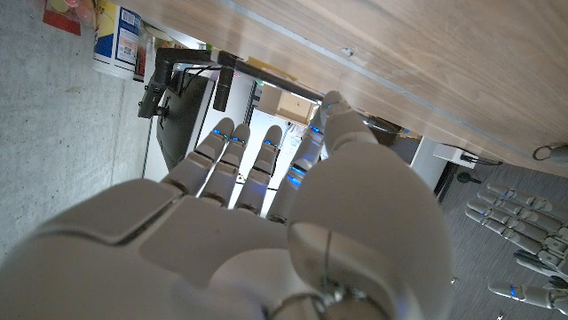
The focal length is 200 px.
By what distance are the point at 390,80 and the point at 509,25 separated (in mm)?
164

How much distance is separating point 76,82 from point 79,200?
0.554 metres

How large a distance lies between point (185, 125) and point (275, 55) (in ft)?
1.522

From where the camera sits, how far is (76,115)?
2.728ft

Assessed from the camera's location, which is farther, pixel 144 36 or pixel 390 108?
pixel 144 36

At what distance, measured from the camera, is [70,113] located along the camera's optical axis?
79.4 cm

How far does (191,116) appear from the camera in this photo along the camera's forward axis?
0.668 meters

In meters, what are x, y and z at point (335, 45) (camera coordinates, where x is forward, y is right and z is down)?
(0.234, 0.066, -0.131)

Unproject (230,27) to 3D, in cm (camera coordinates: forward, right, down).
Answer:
(29.1, -7.4, -18.8)

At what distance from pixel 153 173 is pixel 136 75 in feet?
5.093

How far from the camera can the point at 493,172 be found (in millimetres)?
1517

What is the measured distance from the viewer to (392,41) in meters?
0.186

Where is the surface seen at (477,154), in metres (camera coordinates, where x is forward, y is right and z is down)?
(0.687, 0.692, -0.034)

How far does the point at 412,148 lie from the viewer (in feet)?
6.199

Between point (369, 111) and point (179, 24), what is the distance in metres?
0.508

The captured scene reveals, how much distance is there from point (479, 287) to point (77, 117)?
2786mm

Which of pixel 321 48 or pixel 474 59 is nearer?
pixel 474 59

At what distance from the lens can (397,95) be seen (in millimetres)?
343

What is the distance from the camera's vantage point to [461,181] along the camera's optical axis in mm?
1687

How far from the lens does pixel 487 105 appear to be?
25.6 cm

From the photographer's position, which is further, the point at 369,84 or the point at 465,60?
the point at 369,84

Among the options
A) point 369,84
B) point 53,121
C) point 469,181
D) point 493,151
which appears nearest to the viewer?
point 369,84

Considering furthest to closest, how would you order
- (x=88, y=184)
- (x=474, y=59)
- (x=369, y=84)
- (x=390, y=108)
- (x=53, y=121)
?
(x=88, y=184) > (x=53, y=121) > (x=390, y=108) > (x=369, y=84) > (x=474, y=59)
